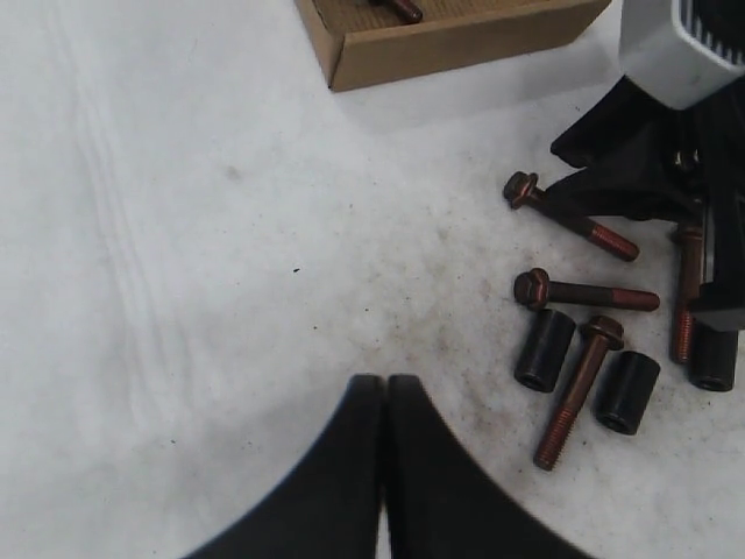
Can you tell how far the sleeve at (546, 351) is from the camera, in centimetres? 25.3 centimetres
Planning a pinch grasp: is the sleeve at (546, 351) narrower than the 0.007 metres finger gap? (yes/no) No
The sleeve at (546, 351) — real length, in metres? 0.036 metres
